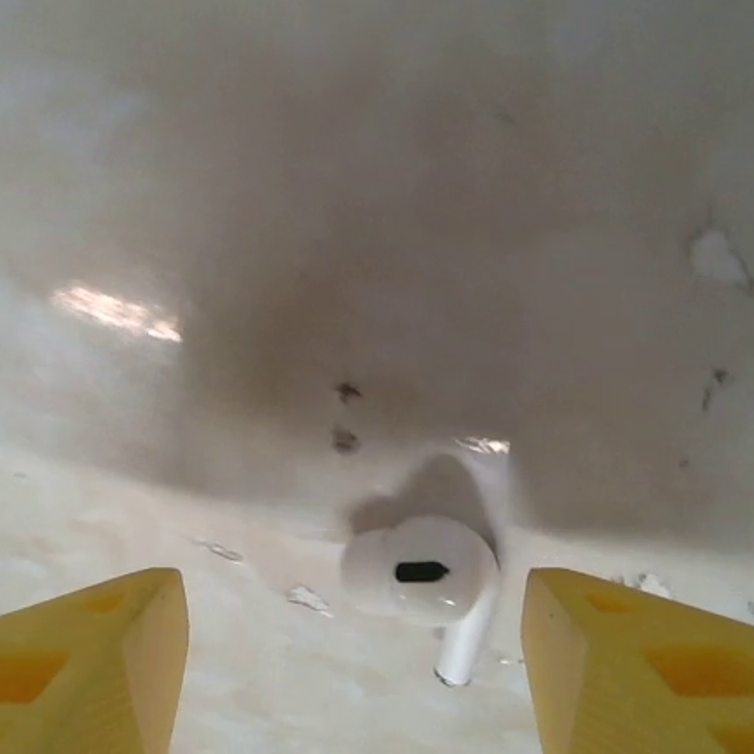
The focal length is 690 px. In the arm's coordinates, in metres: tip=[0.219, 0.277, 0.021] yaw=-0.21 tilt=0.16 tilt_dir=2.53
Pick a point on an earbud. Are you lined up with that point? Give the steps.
Earbud: at (421, 575)
Spot straight below the gripper: (362, 566)
Offset right in the picture ≈ 0.009 m
Offset up in the picture ≈ 0.000 m
Picture right, in the arm's axes = (cos(yaw), sin(yaw)) = (cos(-0.21), sin(-0.21)) = (0.978, -0.208)
Picture up, in the arm's axes = (-sin(yaw), cos(yaw)) = (0.208, 0.978)
Move = offset right × picture right + offset up × picture up = 0.009 × (0.978, -0.208) + 0.000 × (0.208, 0.978) = (0.009, -0.002) m
New position = tip + move = (0.219, 0.277) + (0.009, -0.002) = (0.228, 0.275) m
Length of the move = √(0.009² + (-0.002)²) = 0.009 m
Lined up (within 0.02 m)? 0.009 < 0.02, so yes
